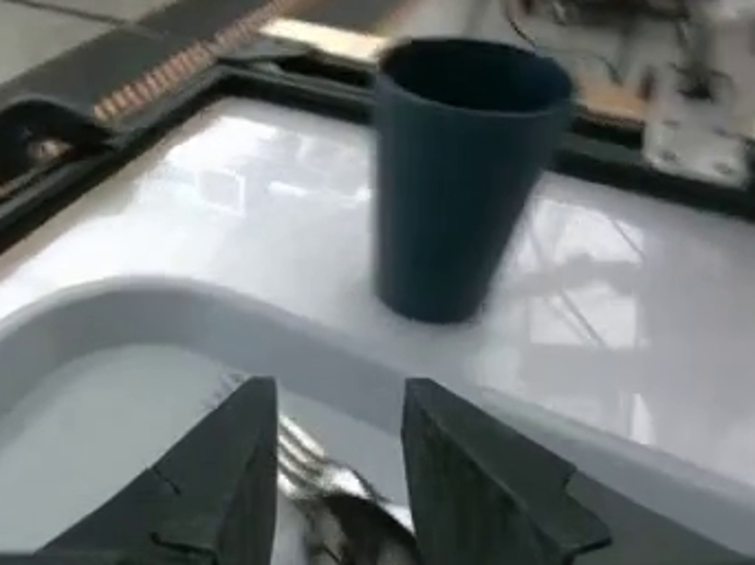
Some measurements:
Q: Wrist camera view: which way, up or down, to aim the gripper at the tray @ (14, 442)?
A: Down
Q: Is the target, the tray @ (14, 442), left or right of where the fingers are?
A: Left
Q: From the fingertips, how far forward (along the gripper axis) is the tray @ (14, 442)? (in cm)
A: 12.1 centimetres
